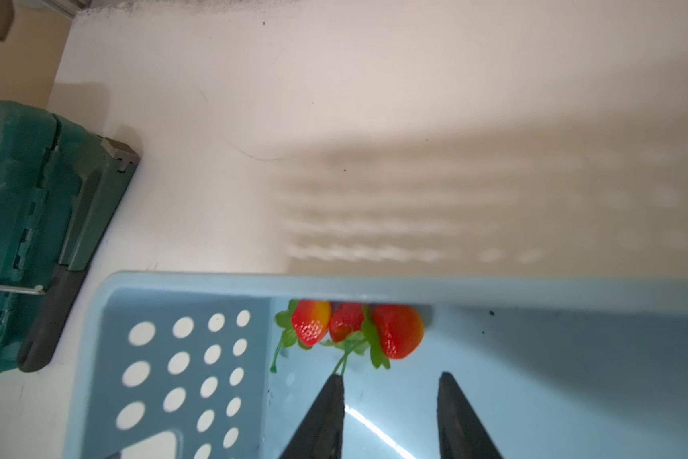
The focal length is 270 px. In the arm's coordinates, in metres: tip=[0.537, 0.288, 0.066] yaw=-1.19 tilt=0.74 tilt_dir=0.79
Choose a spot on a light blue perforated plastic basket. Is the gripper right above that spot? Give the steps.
Light blue perforated plastic basket: at (610, 377)
Spot straight below the gripper: (412, 363)
Gap right in the picture ≈ 0.083 m
Gap up in the picture ≈ 0.000 m
Picture right, in the arm's axes = (cos(yaw), sin(yaw)) = (cos(-1.19), sin(-1.19)) = (0.372, -0.928)
Picture up, in the arm's axes = (-sin(yaw), cos(yaw)) = (0.928, 0.372)
Move = gap right * picture right + gap up * picture up = 0.083 * (0.372, -0.928) + 0.000 * (0.928, 0.372) = (0.031, -0.077) m
Goal = tip + move = (0.537, 0.288) + (0.031, -0.077) = (0.568, 0.211) m
Distance to move = sqrt(0.031^2 + (-0.077)^2) = 0.083 m
Lined up (within 0.02 m)? 0.083 >= 0.02, so no
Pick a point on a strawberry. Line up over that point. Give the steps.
Strawberry: at (398, 324)
Spot straight below the gripper: (412, 363)
Gap right in the picture ≈ -0.002 m
Gap up in the picture ≈ 0.019 m
Picture right, in the arm's axes = (cos(yaw), sin(yaw)) = (cos(-1.19), sin(-1.19)) = (0.372, -0.928)
Picture up, in the arm's axes = (-sin(yaw), cos(yaw)) = (0.928, 0.372)
Move = gap right * picture right + gap up * picture up = -0.002 * (0.372, -0.928) + 0.019 * (0.928, 0.372) = (0.017, 0.009) m
Goal = tip + move = (0.537, 0.288) + (0.017, 0.009) = (0.554, 0.297) m
Distance to move = sqrt(0.017^2 + 0.009^2) = 0.019 m
Lined up before moving (within 0.02 m)? 0.019 < 0.02, so yes
